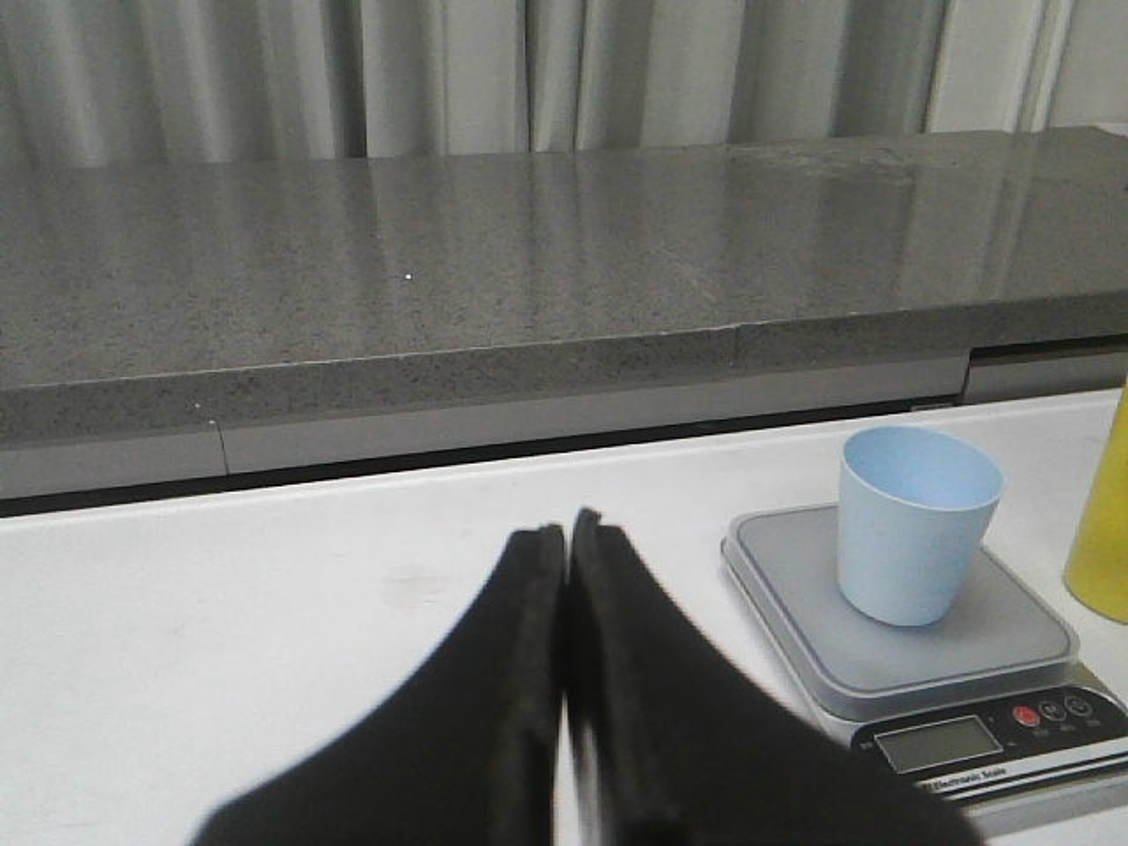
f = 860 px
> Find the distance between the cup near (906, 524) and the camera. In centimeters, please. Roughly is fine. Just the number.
41
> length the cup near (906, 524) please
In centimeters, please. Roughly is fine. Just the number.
10
